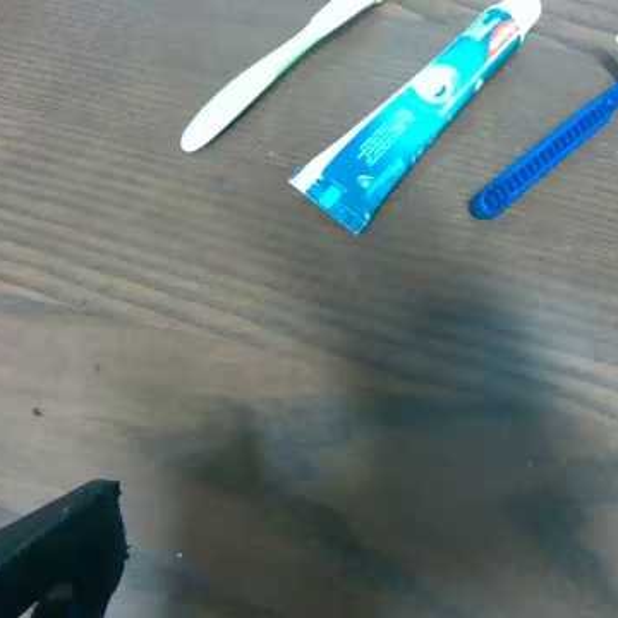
(1) On the horizontal interval spanning the centers of the white toothbrush handle at (242, 91) and the toothpaste tube at (349, 179), which end, left or right, is the white toothbrush handle at (242, 91) at?
Solution: left
(2) If a robot mixed up left and right and fetched what it thought was the right one of the white toothbrush handle at (242, 91) and the toothpaste tube at (349, 179) in this image, which would it bring, the toothpaste tube at (349, 179) or the white toothbrush handle at (242, 91)?
Solution: the white toothbrush handle
